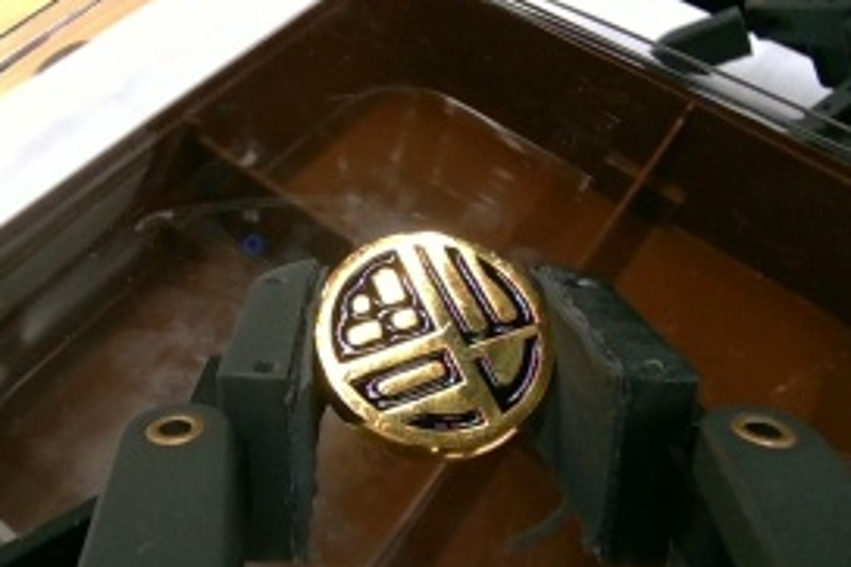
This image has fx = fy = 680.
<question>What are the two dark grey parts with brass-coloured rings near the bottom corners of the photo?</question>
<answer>They are parts of the gripper's fingers.</answer>
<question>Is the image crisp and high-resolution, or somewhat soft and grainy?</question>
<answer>Somewhat soft and grainy</answer>
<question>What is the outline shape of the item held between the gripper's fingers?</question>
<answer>Its outline is round, like a disc.</answer>
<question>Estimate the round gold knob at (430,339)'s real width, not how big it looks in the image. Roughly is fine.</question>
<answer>3 cm</answer>
